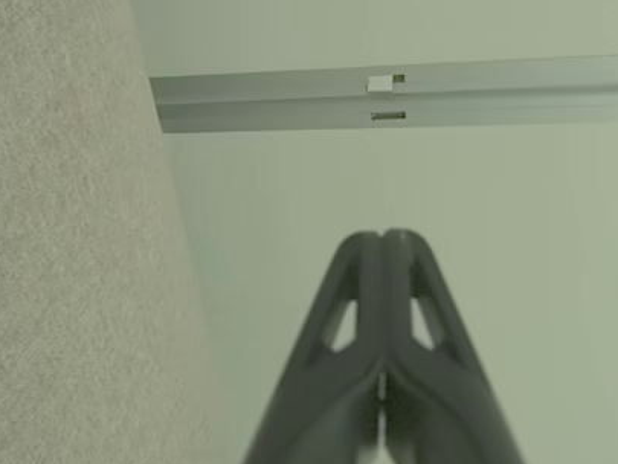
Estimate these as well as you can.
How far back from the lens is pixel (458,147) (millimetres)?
It's roughly 740 mm from the lens.

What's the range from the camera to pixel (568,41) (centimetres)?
Roughly 67.6 cm from the viewpoint.

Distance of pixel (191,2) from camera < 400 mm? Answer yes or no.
no

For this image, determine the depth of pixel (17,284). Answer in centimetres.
26.2 cm from the camera.

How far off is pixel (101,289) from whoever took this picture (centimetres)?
It's 32.9 cm away.

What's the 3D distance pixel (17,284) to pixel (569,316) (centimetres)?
roughly 70.5 cm

